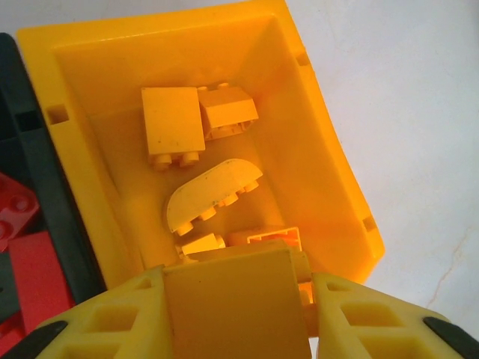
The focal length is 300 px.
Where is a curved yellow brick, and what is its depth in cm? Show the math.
Location: (213, 194)
Edges: (166, 221), (253, 164)
Apparent size = sqrt((253 - 166)^2 + (221 - 164)^2) = 104 px
Actual size: about 6.0 cm
Distance from the camera = focal length * actual size / apparent size = 300 * 6.0 / 104 = 17.3 cm
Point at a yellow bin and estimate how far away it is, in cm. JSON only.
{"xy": [322, 149], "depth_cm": 14.8}
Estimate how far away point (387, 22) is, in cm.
27.2
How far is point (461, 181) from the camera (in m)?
0.275
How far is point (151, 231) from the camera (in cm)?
18.1
